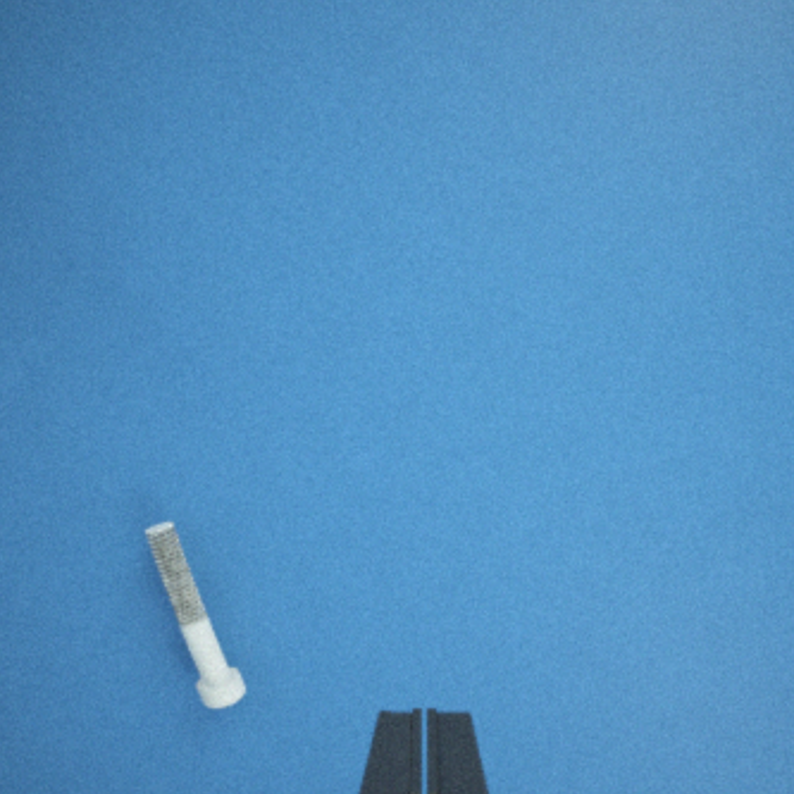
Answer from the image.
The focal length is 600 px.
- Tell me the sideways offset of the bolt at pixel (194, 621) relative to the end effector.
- 7.3 cm left
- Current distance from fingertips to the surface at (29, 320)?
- 17.8 cm
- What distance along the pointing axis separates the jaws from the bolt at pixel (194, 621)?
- 6.6 cm
